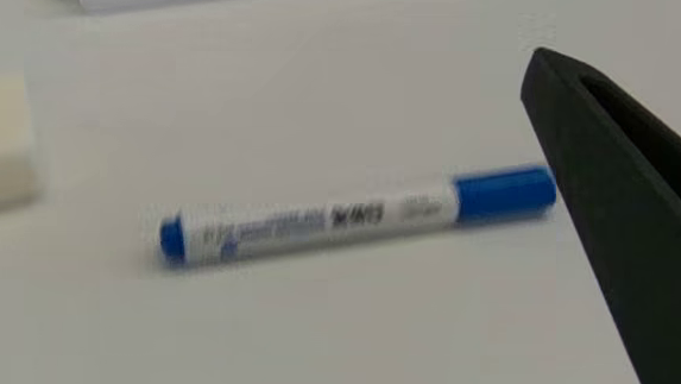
Q: Depth to the spot at pixel (20, 102), please.
A: 29.5 cm
Q: Looking at this photo, is the spot at pixel (563, 151) or the spot at pixel (77, 190) farther from where the picture was taken?
A: The spot at pixel (77, 190)
Q: Range to the spot at pixel (105, 81)?
A: 35.7 cm
Q: Estimate how far from the lens the spot at pixel (87, 358) is.
A: 24.3 cm
Q: Estimate the camera's range to the spot at pixel (512, 60).
A: 39.0 cm
Q: Give an estimate of the distance between the spot at pixel (563, 151) and the spot at pixel (105, 81).
A: 28.2 cm
Q: Report the depth value at the spot at pixel (237, 119).
A: 34.2 cm
Q: distance from the spot at pixel (87, 358) to the spot at pixel (77, 190)?
A: 8.2 cm
